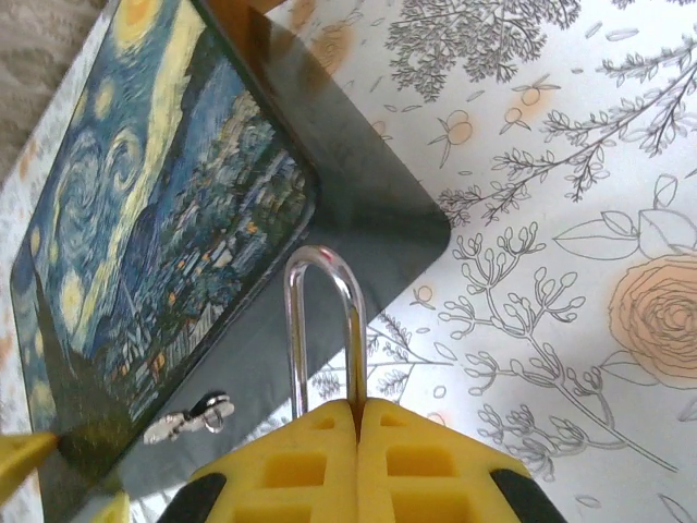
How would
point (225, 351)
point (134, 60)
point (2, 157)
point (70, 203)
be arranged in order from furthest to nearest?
point (2, 157)
point (70, 203)
point (134, 60)
point (225, 351)

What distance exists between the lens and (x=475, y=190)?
0.174m

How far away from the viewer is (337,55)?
228 mm

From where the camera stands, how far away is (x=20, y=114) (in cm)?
55.4

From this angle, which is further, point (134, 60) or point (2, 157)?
point (2, 157)

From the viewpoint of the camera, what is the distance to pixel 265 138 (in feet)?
0.410

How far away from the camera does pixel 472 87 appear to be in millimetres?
178

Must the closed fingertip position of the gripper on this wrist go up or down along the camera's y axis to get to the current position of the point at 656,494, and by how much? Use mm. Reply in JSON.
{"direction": "down", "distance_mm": 37}

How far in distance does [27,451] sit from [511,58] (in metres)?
0.280

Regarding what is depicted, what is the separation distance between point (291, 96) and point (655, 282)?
13.4cm

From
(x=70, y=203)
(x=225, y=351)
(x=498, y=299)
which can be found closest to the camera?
(x=225, y=351)

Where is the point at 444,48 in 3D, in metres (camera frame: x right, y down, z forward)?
(0.041, -0.095, 0.188)

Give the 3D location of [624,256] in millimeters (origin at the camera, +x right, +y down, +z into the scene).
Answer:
(91, -2, 140)

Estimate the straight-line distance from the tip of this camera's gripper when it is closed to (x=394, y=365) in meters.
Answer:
0.102

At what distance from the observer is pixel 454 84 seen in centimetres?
18.3

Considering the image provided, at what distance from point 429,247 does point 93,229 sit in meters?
0.159

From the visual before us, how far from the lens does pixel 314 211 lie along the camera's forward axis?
0.367ft

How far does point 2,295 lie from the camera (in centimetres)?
61.3

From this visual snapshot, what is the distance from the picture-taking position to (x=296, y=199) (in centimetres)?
11.5

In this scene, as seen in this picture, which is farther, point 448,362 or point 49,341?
point 49,341

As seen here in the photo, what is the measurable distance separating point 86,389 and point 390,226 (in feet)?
0.540

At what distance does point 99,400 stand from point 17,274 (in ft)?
0.504

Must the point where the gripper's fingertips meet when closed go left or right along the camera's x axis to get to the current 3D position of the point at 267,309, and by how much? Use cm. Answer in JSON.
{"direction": "left", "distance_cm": 2.8}

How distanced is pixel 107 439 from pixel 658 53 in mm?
254

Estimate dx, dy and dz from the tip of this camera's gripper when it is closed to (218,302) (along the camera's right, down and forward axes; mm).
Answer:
(-43, -23, 41)

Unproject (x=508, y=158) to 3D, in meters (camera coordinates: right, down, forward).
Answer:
(0.062, -0.040, 0.167)

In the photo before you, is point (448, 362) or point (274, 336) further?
point (448, 362)
